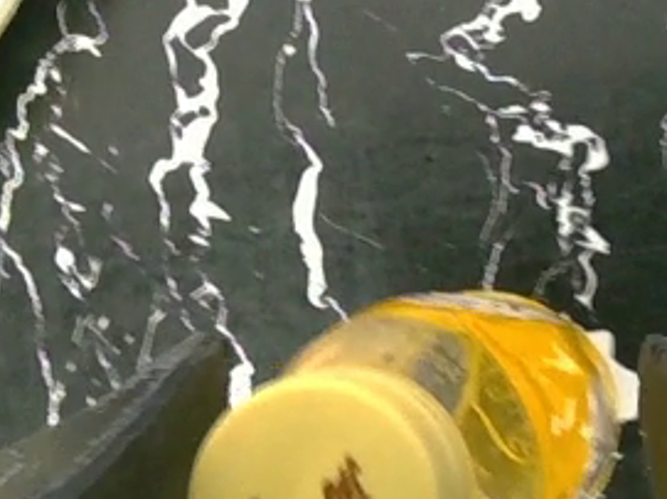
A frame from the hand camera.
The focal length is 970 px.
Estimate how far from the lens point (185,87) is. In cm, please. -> 36.0 centimeters
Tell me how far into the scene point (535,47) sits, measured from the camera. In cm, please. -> 32.5 centimeters
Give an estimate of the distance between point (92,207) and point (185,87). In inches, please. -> 2.2 inches
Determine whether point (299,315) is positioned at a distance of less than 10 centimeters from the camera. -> No
